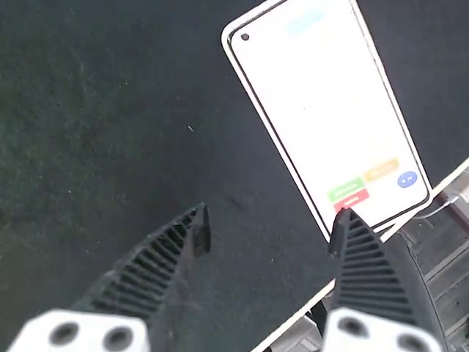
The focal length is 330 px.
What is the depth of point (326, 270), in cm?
24.3
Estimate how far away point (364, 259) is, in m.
0.099
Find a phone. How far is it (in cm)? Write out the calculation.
Position in the image: (322, 110)
Edges: (275, 146), (389, 85)
Size in the image = √((389 - 275)² + (146 - 85)²) = 129 px
True size ≈ 7.8 cm
Distance = focal length · true size / size in the image = 330 · 7.8 / 129 = 20.0 cm
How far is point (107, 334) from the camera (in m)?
0.075
